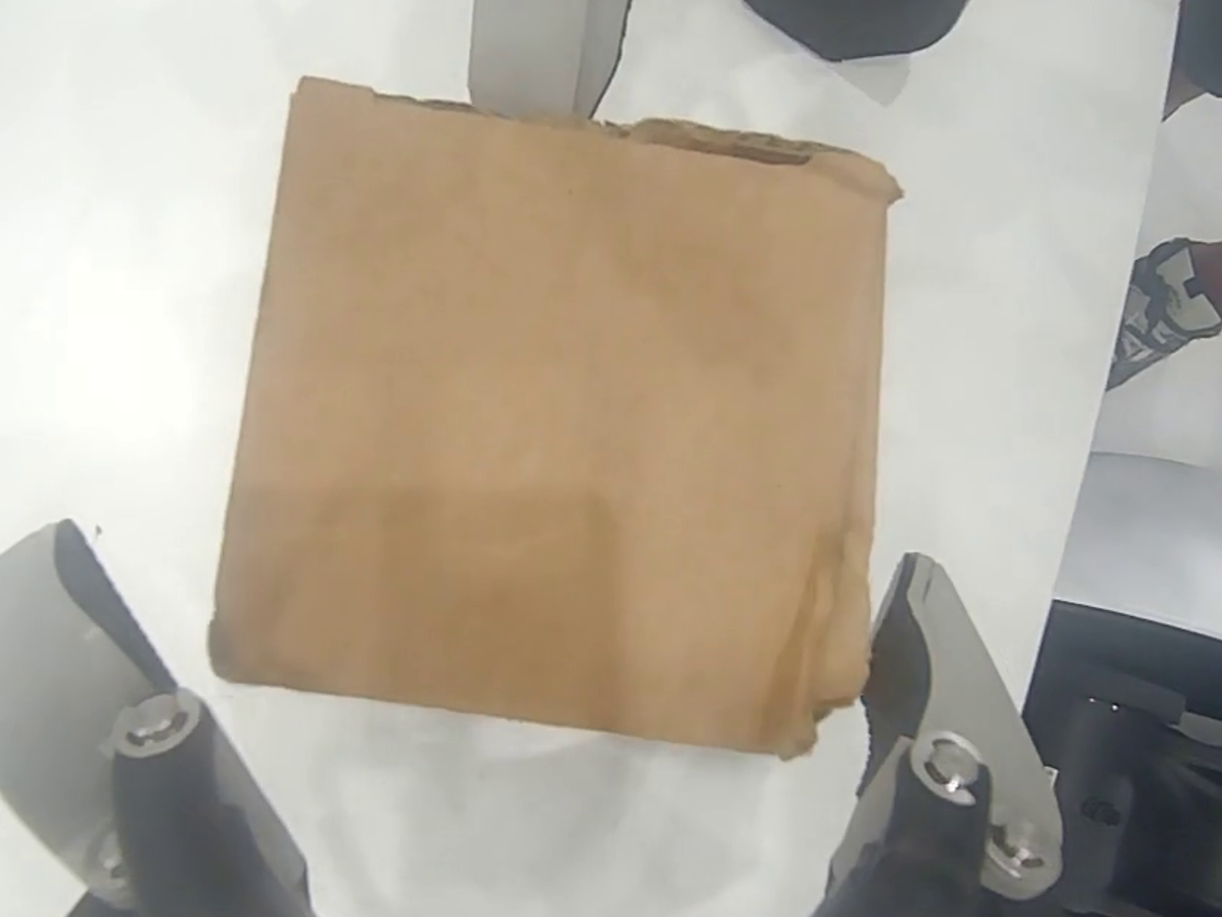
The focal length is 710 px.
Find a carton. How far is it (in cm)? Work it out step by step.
Location: (551, 417)
Edges: (526, 719), (609, 125)
Apparent span = √((609 - 526)² + (719 - 125)²) = 600 px
Real span ≈ 8.7 cm
Distance = focal length × real span / apparent span = 710 × 8.7 / 600 = 10.3 cm
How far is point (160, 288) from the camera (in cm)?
17.4
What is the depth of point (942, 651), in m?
0.102
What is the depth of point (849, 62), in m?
0.183
